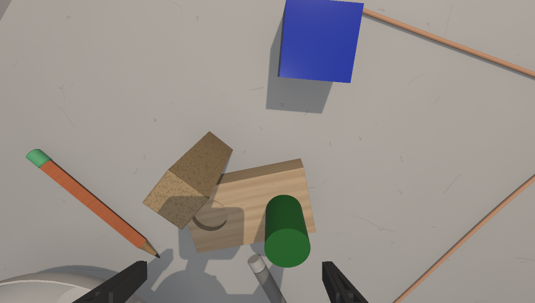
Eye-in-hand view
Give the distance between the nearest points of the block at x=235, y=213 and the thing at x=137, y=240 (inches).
1.7

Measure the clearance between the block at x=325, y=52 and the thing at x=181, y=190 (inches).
2.6

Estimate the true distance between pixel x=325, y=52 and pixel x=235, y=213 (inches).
5.2

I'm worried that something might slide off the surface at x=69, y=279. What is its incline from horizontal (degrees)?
76

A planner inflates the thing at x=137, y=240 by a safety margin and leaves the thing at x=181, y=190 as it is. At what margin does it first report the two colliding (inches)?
3.5

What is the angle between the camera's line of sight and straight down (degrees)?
17

